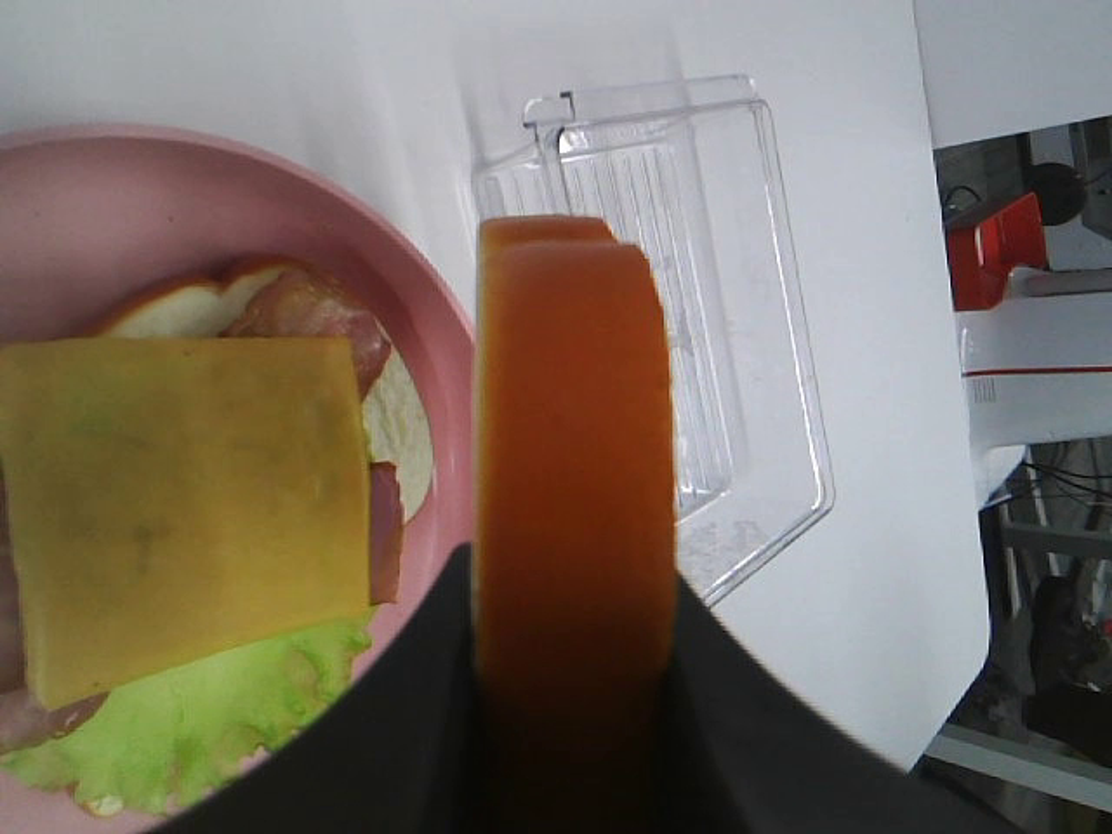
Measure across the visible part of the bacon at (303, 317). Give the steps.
Real size ≈ 4.2 cm
Edges: (255, 296), (388, 355)
Apparent size = √((388 − 255)² + (355 − 296)²) = 145 px
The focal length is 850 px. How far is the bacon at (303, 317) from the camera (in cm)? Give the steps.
Distance = focal length × real size / apparent size = 850 × 4.2 / 145 = 24.6 cm
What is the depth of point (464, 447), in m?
0.285
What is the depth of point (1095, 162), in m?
2.550
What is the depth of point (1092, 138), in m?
2.535
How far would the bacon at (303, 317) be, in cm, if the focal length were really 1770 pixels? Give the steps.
Distance = focal length × real size / apparent size = 1770 × 4.2 / 145 = 51.3 cm
